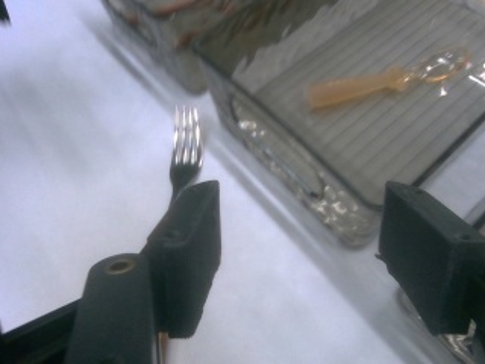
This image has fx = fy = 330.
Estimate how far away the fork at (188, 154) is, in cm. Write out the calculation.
Actual size ≈ 2.4 cm
Endpoints: (172, 154), (202, 154)
Size in the image = 202 - 172 = 30 px
Depth = focal length × actual size / size in the image = 330 × 2.4 / 30 = 26.4 cm
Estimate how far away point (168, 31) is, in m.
0.221
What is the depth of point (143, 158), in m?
0.258
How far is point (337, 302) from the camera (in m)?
0.202
